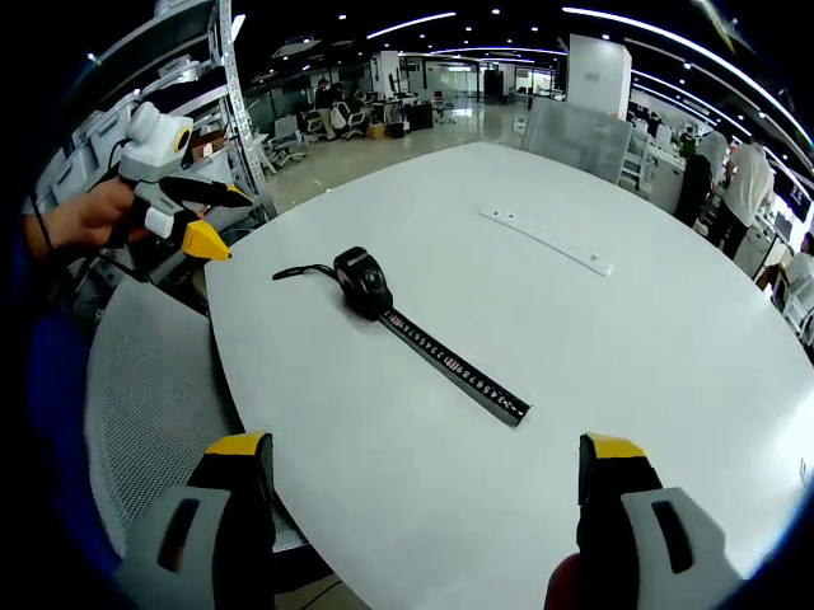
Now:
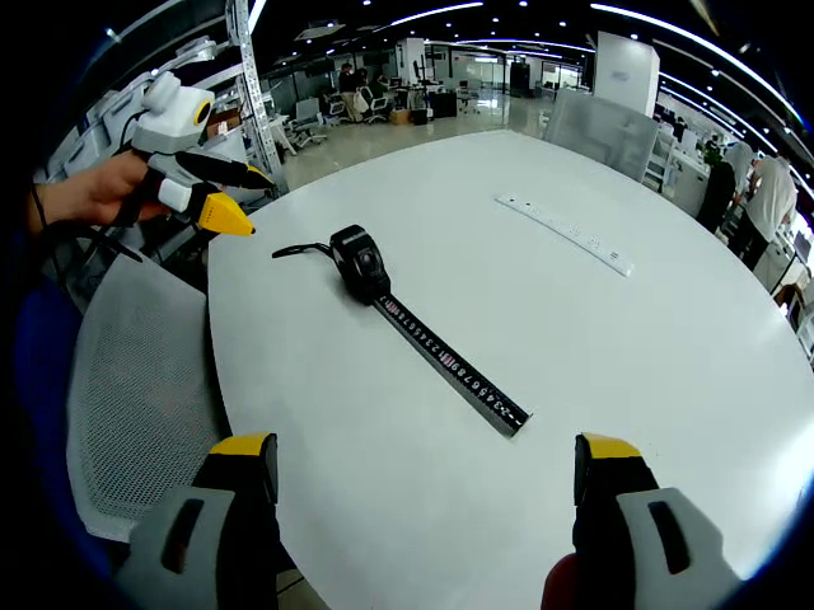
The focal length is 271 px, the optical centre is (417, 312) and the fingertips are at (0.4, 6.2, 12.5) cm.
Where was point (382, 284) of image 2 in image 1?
[385, 299]
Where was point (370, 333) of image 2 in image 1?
[377, 345]
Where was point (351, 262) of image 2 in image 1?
[357, 281]
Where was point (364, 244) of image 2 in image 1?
[368, 265]
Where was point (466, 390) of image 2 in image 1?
[472, 390]
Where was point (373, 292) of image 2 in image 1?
[377, 308]
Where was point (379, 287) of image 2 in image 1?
[382, 303]
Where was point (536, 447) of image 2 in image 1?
[537, 434]
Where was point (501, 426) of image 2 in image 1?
[506, 417]
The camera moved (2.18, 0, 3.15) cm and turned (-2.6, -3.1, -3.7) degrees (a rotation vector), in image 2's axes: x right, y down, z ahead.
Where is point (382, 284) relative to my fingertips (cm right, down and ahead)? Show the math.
Same point in image 1: (385, 299)
Lens distortion: small
With the camera's turn undone = (385, 299) rotated by (2.6, 3.1, 3.7) degrees = (401, 285)
Disparity in x = 401 − 382 = 19 px
Pixels from centre = 401 − 417 = -16 px
Depth = (focal length × move right − pixels from centre × move ahead) ÷ disparity = (271 × 2.18 − (-16) × 3.15) ÷ 19 = (590.78 − (-50.4)) ÷ 19 = 641.18 ÷ 19 = 33.7 cm
Right of the camera = (x − centre x) × depth ÷ focal length = (382 − 417) × 33.7 ÷ 271 = -4.4 cm
Down from the camera = (y − centre y) × depth ÷ focal length = (284 − 312) × 33.7 ÷ 271 = -3.5 cm
Offset = (right, down, depth) − fingertips = (-4.4, -3.5, 33.7) − (0.4, 6.2, 12.5) = (-4.8, -9.7, 21.2) cm
If I closed now, would that point be between the fingertips? no
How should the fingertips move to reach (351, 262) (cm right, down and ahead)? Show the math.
Same point in image 1: (357, 281)
Lens distortion: small
With the camera's turn undone = (357, 281) rotated by (2.6, 3.1, 3.7) degrees = (374, 266)
Disparity in x = 374 − 351 = 23 px
Pixels from centre = 374 − 417 = -43 px
Depth = (focal length × move right − pixels from centre × move ahead) ÷ disparity = (271 × 2.18 − (-43) × 3.15) ÷ 23 = (590.78 − (-135.45)) ÷ 23 = 726.23 ÷ 23 = 31.6 cm
Right of the camera ≈ -7.9 cm
Down from the camera ≈ -6.0 cm
Offset = (right, down, depth) − fingertips = (-7.9, -6.0, 31.6) − (0.4, 6.2, 12.5) = (-8.3, -12.2, 19.1) cm
If I closed now, would that point be between the fingertips? no
